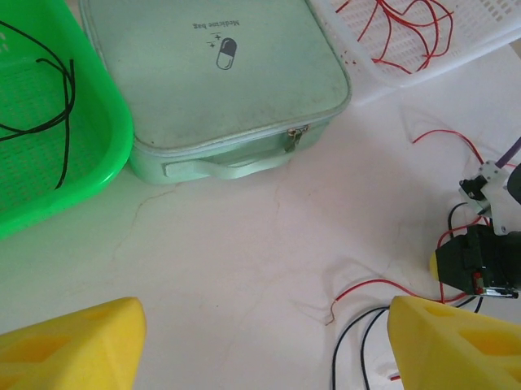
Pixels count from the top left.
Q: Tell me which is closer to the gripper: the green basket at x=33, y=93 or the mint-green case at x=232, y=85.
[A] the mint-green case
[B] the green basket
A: A
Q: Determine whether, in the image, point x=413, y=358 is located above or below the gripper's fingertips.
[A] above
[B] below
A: B
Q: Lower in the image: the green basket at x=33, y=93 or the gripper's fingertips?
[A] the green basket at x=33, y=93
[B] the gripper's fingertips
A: B
